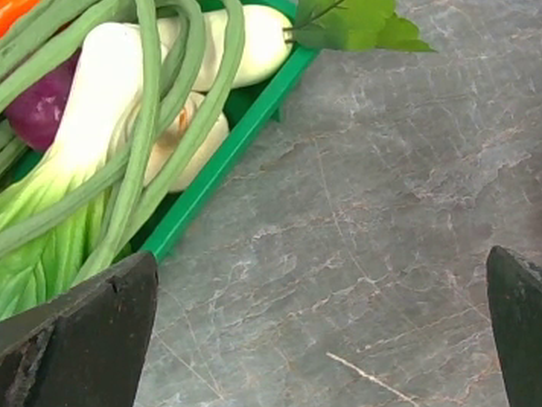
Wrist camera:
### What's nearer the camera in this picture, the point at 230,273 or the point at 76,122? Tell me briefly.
That's the point at 76,122.

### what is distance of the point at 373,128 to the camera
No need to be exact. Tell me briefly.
I'd estimate 450 mm.

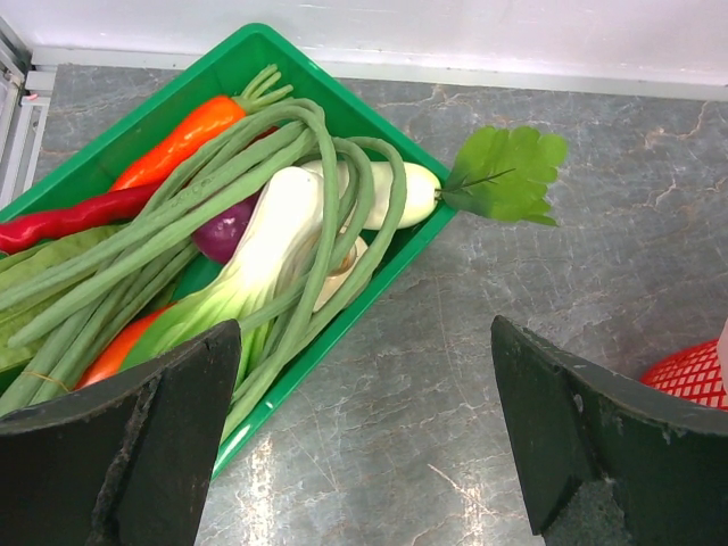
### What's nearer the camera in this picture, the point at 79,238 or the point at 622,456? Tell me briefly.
That's the point at 622,456.

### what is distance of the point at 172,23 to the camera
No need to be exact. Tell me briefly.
I'd estimate 429 mm.

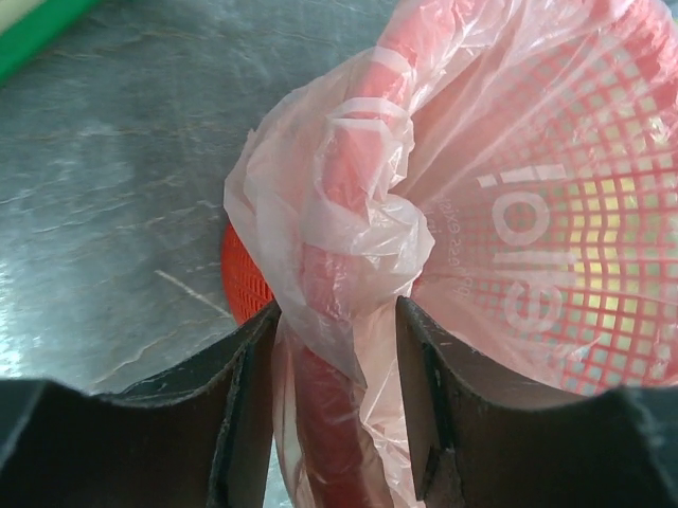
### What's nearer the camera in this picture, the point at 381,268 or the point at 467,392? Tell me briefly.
That's the point at 467,392.

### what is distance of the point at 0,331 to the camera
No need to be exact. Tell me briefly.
I'd estimate 235 mm.

